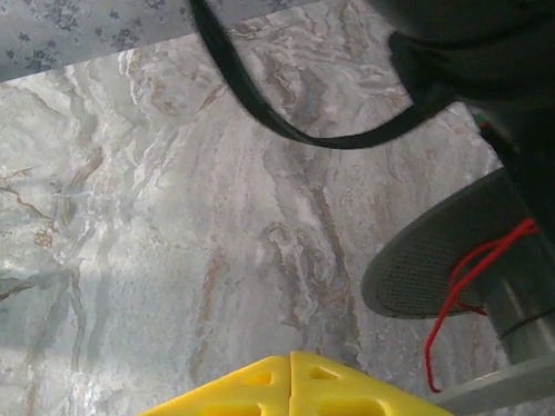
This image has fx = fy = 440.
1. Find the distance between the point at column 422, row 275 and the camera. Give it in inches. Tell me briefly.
About 8.3 inches.
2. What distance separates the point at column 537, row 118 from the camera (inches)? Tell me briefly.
Maybe 3.8 inches.
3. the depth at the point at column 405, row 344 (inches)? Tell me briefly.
Close to 14.6 inches.
